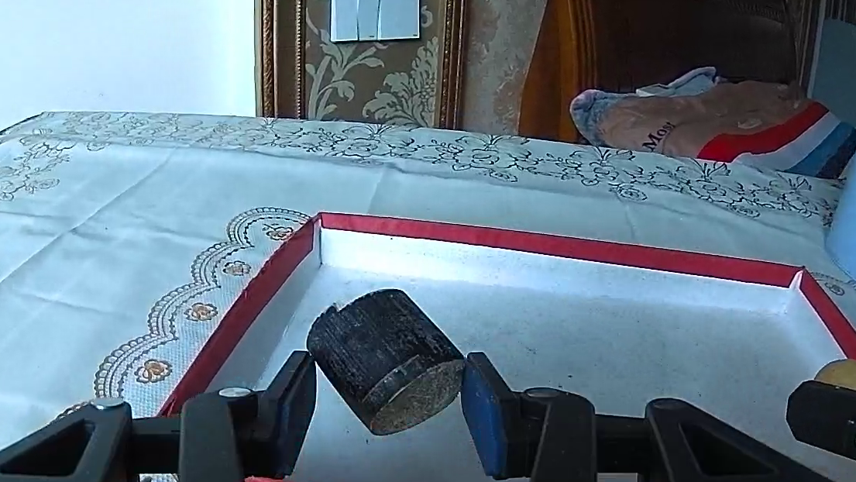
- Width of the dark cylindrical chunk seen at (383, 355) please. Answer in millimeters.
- Approximately 30 mm.
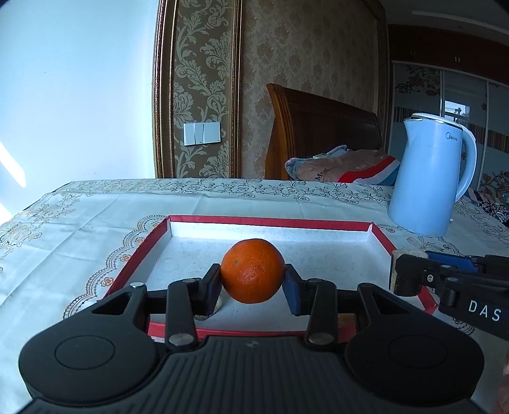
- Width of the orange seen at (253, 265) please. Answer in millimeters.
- Approximately 37 mm.
